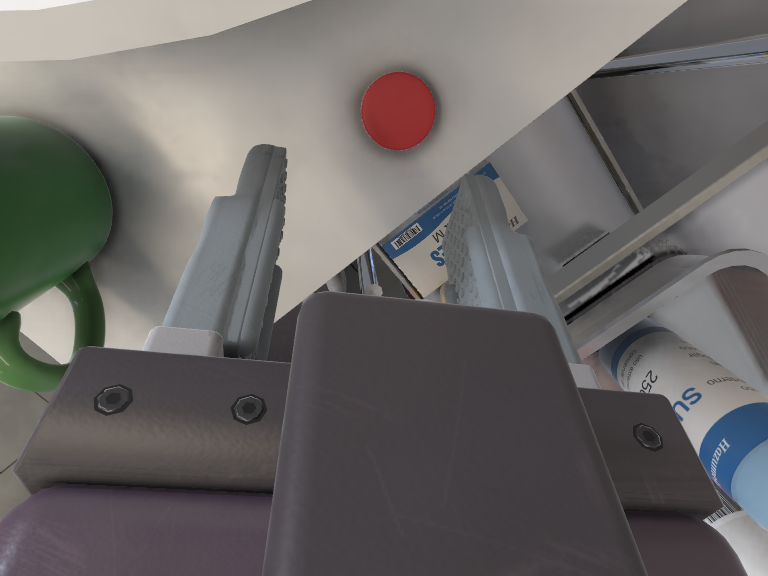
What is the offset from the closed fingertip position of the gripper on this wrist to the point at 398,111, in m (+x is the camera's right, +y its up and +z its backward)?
(0.011, 0.051, -0.065)

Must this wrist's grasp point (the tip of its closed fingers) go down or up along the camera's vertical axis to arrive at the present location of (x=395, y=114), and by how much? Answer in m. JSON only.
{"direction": "up", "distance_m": 0.050}

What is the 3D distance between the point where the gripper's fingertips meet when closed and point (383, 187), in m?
0.095

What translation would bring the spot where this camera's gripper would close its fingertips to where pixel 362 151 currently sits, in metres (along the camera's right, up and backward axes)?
(-0.006, 0.039, -0.085)

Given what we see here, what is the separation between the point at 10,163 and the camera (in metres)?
0.174

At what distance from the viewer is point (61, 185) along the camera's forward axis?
19.6cm

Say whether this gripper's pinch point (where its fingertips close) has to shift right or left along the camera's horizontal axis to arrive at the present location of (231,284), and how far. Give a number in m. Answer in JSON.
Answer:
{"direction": "left", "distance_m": 0.026}

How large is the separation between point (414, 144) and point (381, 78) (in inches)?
1.26

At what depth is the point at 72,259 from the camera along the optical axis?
20.8cm

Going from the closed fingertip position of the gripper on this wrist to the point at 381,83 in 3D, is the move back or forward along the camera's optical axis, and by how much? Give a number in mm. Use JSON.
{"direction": "forward", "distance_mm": 60}

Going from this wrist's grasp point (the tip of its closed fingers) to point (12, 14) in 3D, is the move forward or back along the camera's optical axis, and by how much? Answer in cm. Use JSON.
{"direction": "back", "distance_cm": 6.1}

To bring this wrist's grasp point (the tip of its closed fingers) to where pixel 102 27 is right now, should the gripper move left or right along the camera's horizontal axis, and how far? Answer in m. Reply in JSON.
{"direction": "left", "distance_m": 0.053}

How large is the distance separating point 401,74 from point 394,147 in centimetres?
3.1

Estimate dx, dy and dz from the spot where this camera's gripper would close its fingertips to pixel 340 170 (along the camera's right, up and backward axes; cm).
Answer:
(-1.7, 3.0, -8.7)

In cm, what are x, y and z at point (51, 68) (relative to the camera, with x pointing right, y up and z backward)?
(-14.8, 9.8, -21.7)

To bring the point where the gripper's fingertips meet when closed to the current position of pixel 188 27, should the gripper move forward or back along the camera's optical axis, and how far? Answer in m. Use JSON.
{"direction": "back", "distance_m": 0.054}

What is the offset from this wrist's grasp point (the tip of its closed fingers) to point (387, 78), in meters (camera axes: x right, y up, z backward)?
(0.006, 0.064, -0.059)

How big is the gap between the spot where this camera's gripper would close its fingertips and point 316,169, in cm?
9.6

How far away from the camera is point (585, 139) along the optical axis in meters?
0.765

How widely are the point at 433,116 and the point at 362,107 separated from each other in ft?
0.107
